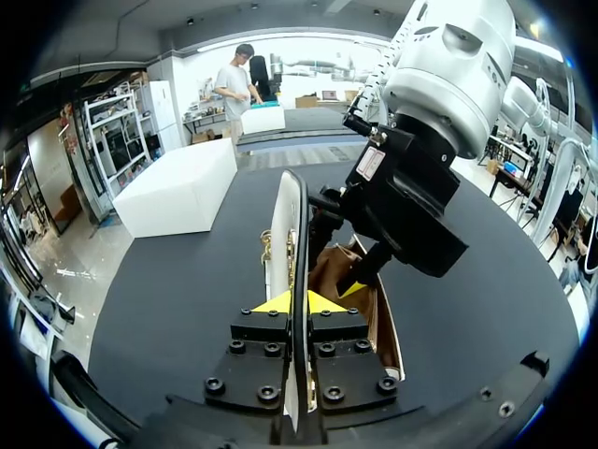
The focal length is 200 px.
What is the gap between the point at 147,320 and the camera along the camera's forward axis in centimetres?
27.2

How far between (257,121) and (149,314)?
1468mm

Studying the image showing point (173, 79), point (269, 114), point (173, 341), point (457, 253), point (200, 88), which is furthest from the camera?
point (200, 88)

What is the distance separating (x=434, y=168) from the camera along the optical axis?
4.43 inches

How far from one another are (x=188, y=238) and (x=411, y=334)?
0.54m

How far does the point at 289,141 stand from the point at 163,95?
449.2cm

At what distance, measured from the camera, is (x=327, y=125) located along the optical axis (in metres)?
1.39

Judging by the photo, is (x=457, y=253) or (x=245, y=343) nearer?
(x=245, y=343)

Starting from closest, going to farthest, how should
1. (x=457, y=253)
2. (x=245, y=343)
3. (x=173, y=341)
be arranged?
1. (x=245, y=343)
2. (x=457, y=253)
3. (x=173, y=341)

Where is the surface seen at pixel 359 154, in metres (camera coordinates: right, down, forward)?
(0.278, -0.314, 0.841)

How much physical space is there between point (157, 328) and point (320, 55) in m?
1.69

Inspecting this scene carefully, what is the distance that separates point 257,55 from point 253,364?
473.5cm

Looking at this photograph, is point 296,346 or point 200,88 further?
point 200,88

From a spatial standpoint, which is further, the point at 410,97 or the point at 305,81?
the point at 305,81

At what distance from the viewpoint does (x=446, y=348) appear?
20.4 cm

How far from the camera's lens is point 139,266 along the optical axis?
38.6cm

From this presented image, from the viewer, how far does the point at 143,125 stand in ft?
8.95

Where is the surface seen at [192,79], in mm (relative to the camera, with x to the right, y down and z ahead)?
(-2915, -3978, 3787)

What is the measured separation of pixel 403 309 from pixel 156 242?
0.61m

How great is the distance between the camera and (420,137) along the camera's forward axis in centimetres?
11.1

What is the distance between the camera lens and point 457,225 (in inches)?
16.68

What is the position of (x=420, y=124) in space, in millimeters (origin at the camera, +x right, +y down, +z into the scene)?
(86, -69, 107)

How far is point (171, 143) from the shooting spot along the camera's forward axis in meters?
3.56
